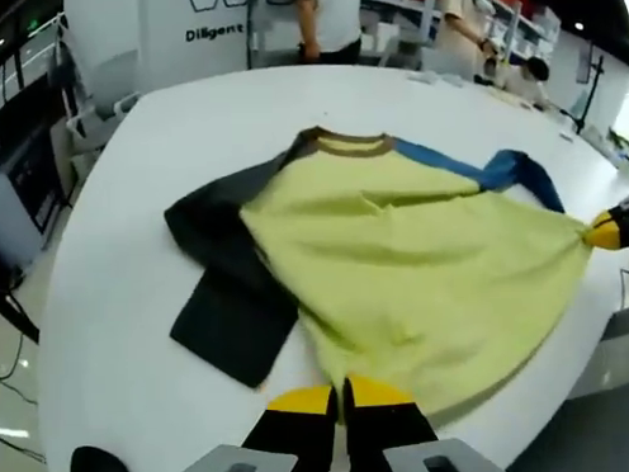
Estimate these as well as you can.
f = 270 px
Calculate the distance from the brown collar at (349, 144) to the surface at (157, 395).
around 0.398 m

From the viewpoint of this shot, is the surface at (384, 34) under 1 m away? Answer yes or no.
no

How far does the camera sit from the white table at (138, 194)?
around 0.319 m

